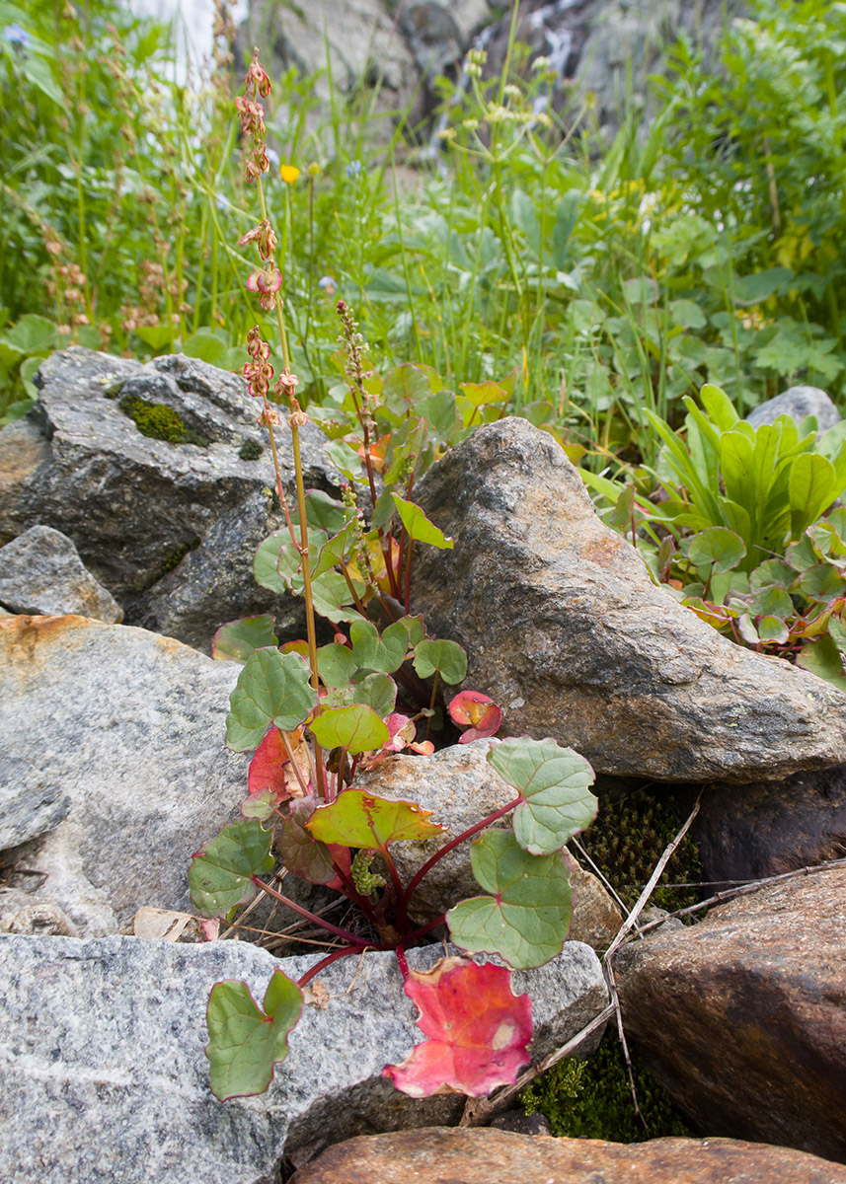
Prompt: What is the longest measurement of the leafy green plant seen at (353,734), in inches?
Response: I'd put the leafy green plant seen at (353,734) at 11.1 inches.

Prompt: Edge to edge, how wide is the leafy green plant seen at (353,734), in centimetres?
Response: It measures about 8.4 centimetres.

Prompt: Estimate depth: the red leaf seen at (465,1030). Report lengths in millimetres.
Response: I'd estimate 204 millimetres.

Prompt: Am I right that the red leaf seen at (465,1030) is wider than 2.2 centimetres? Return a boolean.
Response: true

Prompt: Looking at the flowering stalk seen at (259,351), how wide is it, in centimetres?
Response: Around 1.0 centimetres across.

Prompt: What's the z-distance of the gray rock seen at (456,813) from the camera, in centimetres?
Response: It's 24.8 centimetres away.

